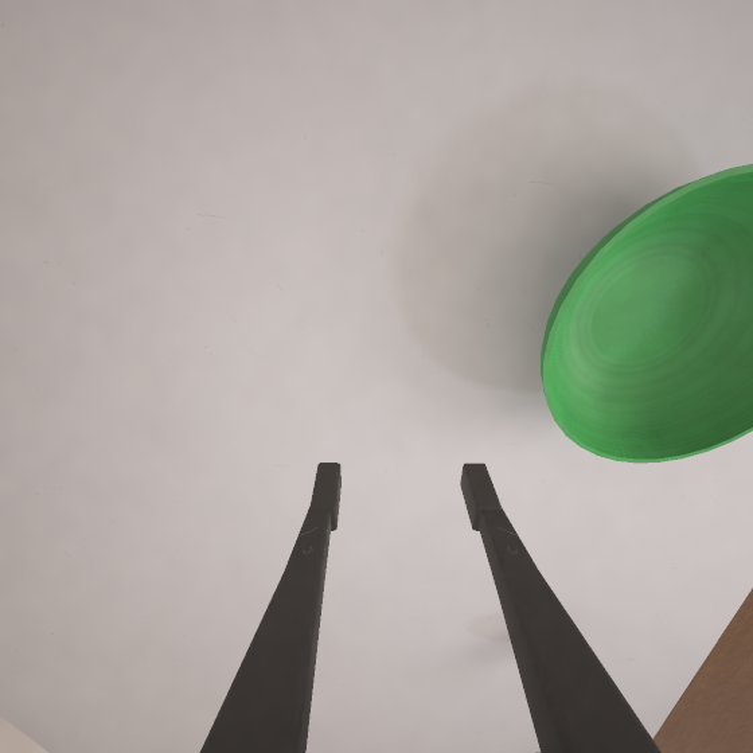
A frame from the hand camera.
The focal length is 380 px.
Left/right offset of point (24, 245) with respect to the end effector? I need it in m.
0.196 left
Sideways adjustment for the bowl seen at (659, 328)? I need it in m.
0.170 right
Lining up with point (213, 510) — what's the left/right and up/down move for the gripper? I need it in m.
0.139 left and 0.147 down
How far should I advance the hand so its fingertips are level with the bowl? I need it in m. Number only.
0.122
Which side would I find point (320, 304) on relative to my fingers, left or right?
left
